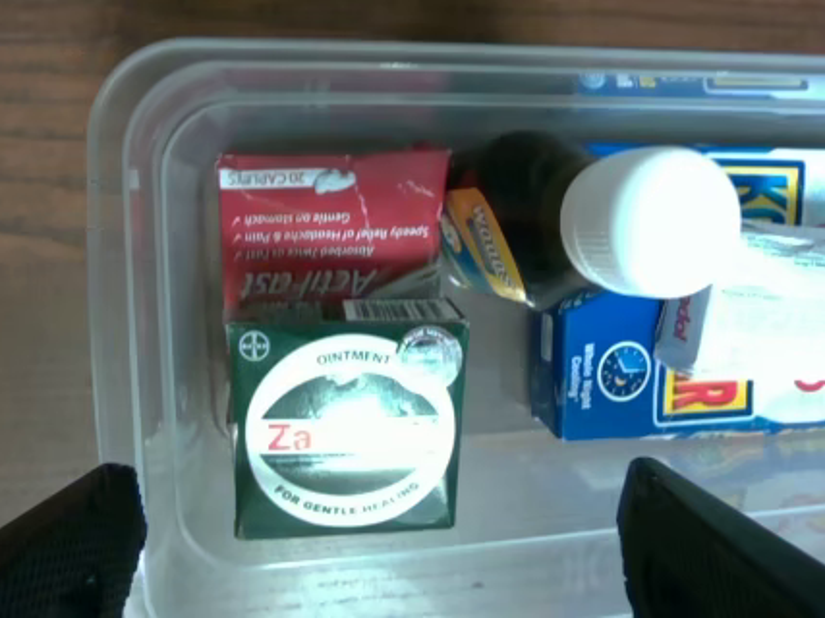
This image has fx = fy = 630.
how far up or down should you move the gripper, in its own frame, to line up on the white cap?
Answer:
0.028 m up in the wrist view.
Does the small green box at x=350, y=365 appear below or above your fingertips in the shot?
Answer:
The small green box at x=350, y=365 appears above the fingertips in the shot.
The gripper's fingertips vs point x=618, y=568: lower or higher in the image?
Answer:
The gripper's fingertips are higher in the image.
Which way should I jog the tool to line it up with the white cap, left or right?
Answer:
Right, as far as I can tell.
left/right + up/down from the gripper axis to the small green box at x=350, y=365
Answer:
Move 0.003 m left and 0.022 m down.
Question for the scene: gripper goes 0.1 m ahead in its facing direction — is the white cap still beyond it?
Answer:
no
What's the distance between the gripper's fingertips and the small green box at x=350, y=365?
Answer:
Approximately 0.069 m.
